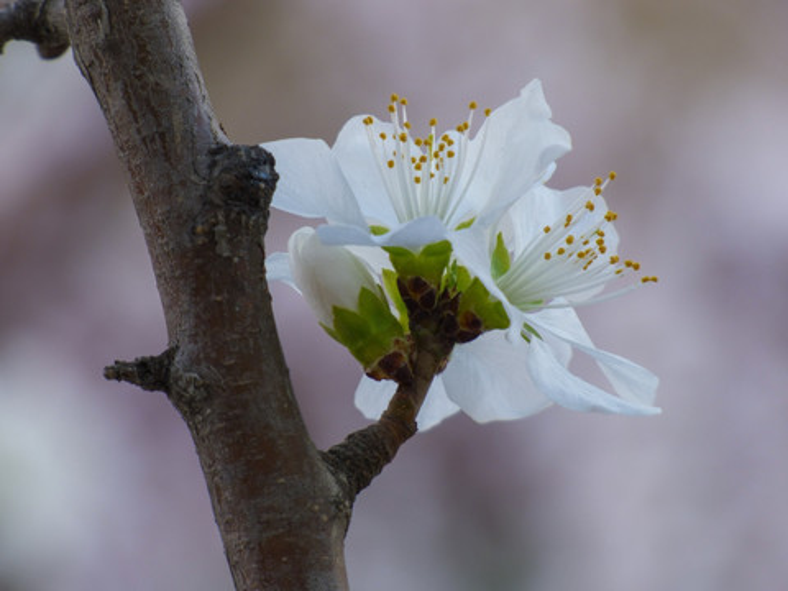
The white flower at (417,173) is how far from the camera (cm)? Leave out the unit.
16.1

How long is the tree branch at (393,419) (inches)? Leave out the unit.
0.7

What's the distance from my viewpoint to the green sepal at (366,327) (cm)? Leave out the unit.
14.7

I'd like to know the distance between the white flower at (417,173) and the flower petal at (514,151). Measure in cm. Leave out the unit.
1.8

